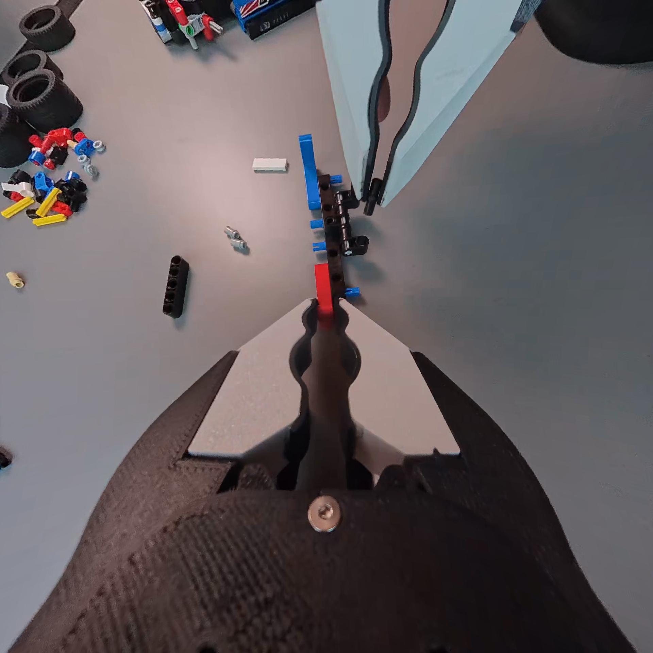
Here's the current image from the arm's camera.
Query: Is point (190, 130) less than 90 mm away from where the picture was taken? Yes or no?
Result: No
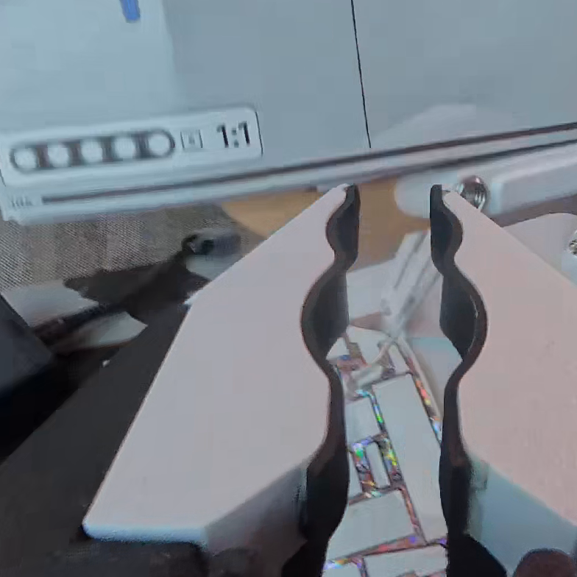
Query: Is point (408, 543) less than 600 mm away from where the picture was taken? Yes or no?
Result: Yes
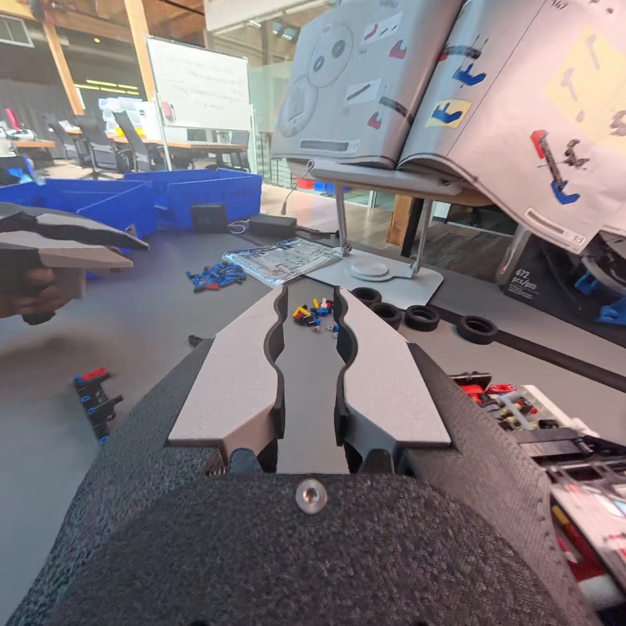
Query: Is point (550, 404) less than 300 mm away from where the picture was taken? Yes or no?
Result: Yes
